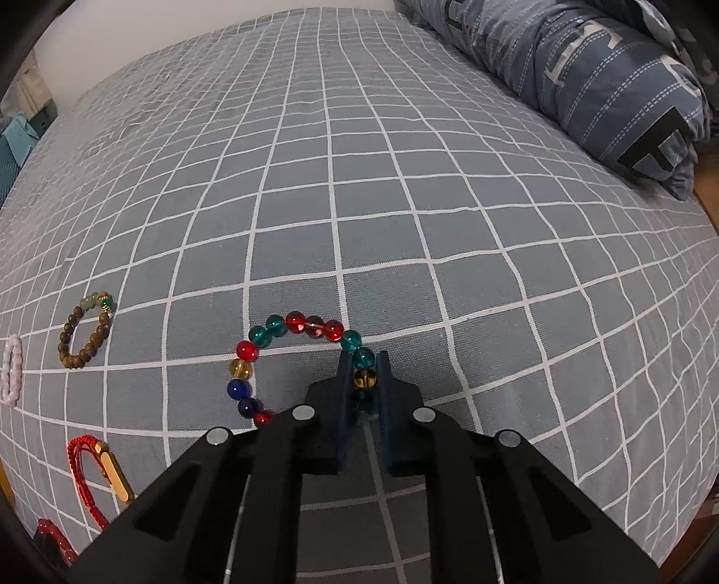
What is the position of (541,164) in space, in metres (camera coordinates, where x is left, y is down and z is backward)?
(-0.171, -0.126, -0.210)

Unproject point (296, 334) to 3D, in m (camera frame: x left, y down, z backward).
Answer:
(0.033, 0.019, -0.125)

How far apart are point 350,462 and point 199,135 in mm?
330

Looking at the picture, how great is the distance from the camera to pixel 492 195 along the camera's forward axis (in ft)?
0.584

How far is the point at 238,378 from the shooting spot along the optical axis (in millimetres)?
112

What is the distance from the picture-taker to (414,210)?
166 mm

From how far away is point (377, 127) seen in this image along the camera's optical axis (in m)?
0.225

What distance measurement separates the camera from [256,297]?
0.132 meters

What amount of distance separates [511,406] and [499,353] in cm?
2.7

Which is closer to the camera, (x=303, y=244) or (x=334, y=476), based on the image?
(x=334, y=476)

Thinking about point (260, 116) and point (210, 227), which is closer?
point (210, 227)

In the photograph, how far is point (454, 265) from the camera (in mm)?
147

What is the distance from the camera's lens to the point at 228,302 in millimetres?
130

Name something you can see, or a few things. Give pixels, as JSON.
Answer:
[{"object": "folded striped quilt", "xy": [607, 77]}, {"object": "multicolour bead bracelet", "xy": [278, 329]}]

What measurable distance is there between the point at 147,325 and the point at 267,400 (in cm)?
8.6

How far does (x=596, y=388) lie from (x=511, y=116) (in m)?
0.351

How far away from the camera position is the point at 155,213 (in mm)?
164

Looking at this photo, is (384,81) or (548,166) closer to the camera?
(548,166)
